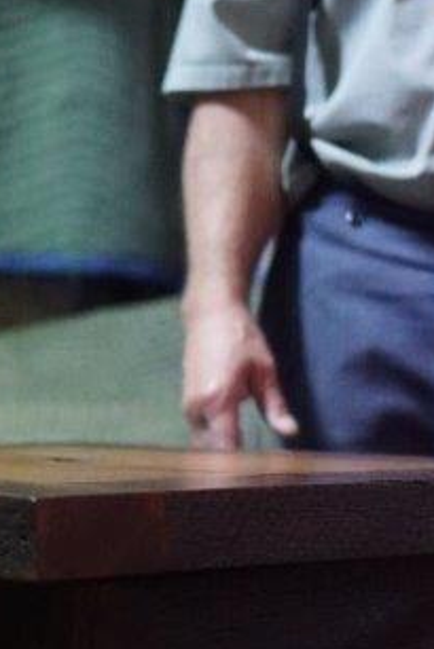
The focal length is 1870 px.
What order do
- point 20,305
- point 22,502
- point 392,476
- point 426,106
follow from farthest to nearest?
point 20,305, point 426,106, point 392,476, point 22,502

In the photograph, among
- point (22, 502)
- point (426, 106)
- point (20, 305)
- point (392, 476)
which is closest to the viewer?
point (22, 502)

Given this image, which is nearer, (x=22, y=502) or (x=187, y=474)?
(x=22, y=502)

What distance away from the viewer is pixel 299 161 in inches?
50.6

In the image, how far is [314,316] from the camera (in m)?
1.27

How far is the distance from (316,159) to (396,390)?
17 cm

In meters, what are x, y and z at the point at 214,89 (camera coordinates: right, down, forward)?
(0.00, -0.16, 1.29)

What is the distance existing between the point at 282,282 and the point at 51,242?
2.64 feet

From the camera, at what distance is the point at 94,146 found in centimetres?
209

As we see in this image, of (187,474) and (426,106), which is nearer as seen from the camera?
(187,474)

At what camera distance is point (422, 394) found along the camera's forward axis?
122 cm

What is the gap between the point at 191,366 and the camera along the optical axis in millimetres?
1268

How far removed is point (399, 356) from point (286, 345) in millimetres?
109

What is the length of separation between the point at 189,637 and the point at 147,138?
1.40 metres

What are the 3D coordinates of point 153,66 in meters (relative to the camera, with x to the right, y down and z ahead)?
(-0.07, -0.30, 2.16)

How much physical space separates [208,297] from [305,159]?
11 centimetres

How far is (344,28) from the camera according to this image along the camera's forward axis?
1263mm

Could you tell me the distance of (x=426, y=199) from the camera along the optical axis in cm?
121

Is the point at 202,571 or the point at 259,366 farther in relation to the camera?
the point at 259,366

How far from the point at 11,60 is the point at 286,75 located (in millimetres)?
880

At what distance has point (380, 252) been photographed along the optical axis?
1.23 m

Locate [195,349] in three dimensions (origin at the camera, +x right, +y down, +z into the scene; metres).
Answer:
(-0.01, 0.02, 1.27)

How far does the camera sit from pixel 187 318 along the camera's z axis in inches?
51.0
